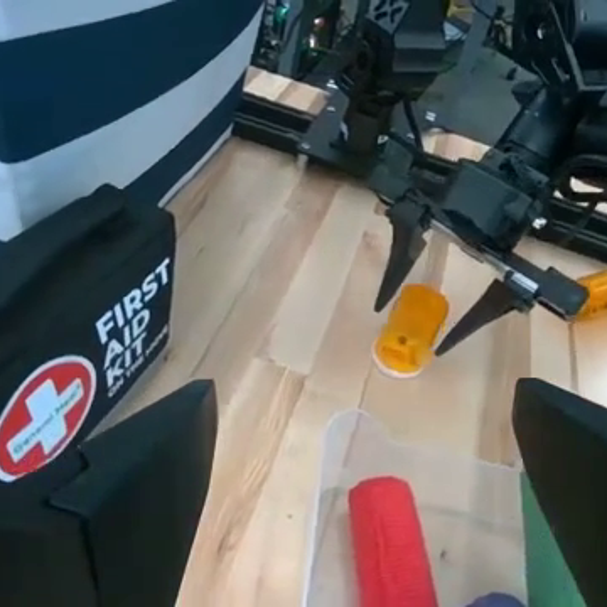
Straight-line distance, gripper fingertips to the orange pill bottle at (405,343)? I'd put it at 32.2 cm.
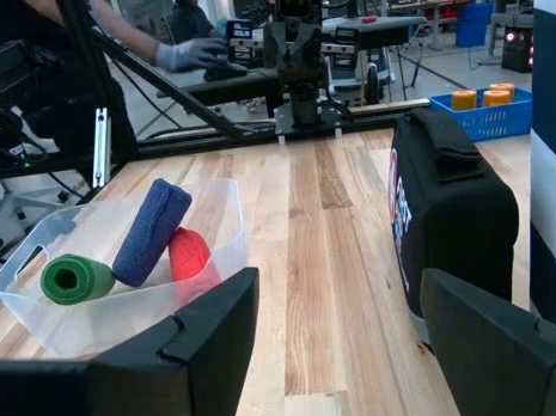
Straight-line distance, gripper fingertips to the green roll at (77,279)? I'd put it at 26.5 cm.
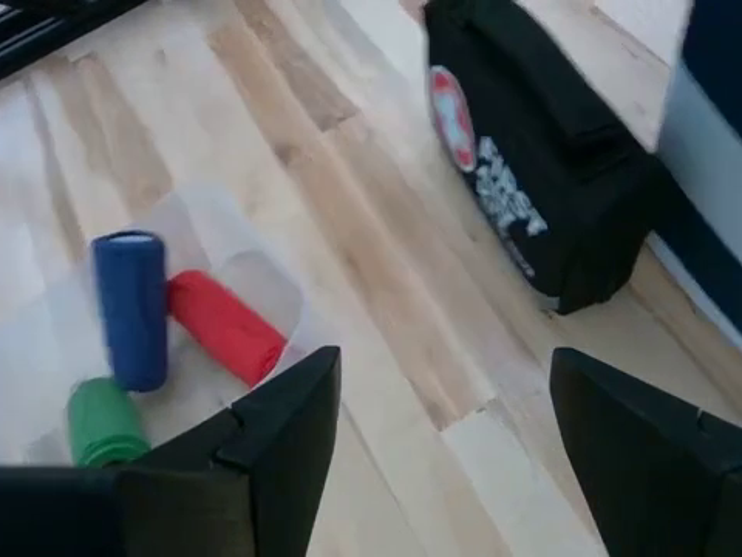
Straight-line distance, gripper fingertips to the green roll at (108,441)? I'd put it at 23.2 cm.
